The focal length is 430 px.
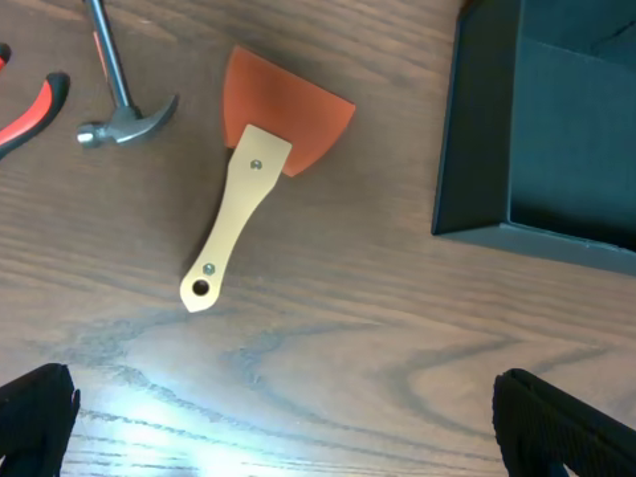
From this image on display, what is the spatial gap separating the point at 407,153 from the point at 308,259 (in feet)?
0.365

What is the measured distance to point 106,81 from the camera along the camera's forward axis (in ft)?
0.917

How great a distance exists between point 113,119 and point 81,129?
0.067 ft

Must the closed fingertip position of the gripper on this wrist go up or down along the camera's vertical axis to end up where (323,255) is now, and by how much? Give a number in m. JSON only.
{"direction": "up", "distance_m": 0.022}

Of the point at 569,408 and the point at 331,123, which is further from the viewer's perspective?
the point at 331,123

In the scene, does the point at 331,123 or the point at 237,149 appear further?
the point at 331,123

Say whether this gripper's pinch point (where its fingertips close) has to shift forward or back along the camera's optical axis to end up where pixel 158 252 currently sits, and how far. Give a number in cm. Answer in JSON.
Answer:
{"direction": "forward", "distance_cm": 18.3}

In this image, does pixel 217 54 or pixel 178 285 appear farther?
pixel 217 54

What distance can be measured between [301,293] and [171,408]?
0.113m

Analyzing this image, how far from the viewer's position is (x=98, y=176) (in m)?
0.273

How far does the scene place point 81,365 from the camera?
0.851ft

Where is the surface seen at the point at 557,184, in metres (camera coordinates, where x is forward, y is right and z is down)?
(0.356, 0.190, -0.043)

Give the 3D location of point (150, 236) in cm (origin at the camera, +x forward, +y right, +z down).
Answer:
(27.7, -11.1, -0.1)

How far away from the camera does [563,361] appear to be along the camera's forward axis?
1.131 ft

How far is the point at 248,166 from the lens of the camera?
0.927 feet

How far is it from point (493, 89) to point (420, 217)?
98 millimetres

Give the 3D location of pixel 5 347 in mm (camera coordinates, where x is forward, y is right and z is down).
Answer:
(250, -193, 68)

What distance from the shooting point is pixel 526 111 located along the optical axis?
35.6 cm

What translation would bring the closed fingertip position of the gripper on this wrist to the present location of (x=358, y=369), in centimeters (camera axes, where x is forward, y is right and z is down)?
(20.9, 3.6, 5.7)

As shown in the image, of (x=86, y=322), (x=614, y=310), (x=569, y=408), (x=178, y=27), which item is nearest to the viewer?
(x=569, y=408)

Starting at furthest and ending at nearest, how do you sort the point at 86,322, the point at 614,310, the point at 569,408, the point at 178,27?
the point at 614,310
the point at 178,27
the point at 86,322
the point at 569,408

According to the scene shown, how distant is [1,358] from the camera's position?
0.248 meters

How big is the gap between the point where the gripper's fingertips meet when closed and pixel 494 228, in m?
0.202

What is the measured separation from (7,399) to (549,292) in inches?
14.26

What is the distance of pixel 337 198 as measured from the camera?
0.312 m

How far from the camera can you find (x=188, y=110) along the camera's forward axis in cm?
29.1

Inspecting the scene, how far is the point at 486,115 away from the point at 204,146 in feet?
0.618
